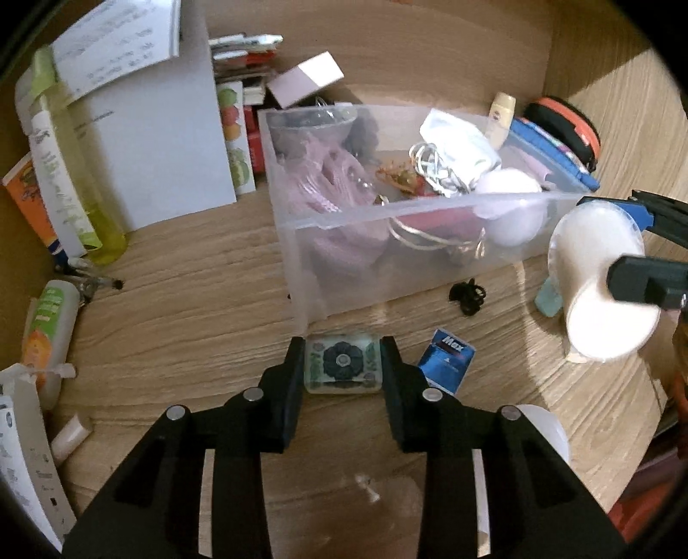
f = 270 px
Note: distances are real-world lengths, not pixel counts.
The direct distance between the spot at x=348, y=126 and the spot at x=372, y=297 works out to 16cm.
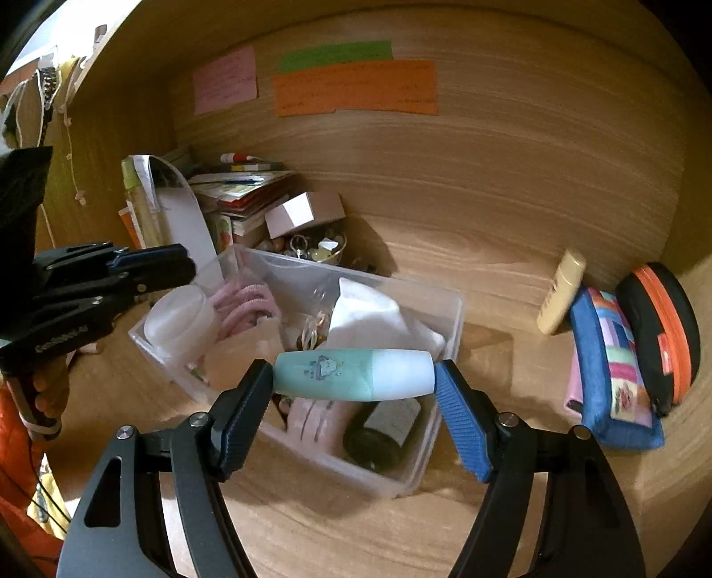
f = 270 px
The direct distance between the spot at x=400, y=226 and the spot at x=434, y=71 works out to 19cm.
